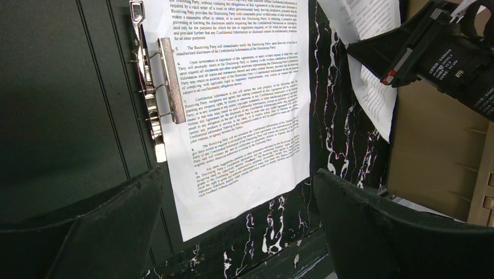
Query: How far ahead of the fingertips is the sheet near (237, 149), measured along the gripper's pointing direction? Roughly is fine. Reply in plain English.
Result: Measured along the approach axis, the fingertips are short of the sheet near (237, 149) by 0.09 metres.
